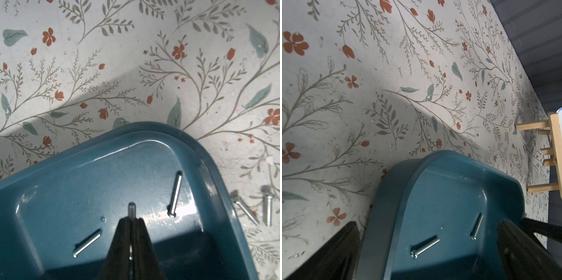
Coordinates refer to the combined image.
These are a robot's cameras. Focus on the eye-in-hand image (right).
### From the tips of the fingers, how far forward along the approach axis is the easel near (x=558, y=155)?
~248 millimetres

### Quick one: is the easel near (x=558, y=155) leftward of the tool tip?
No

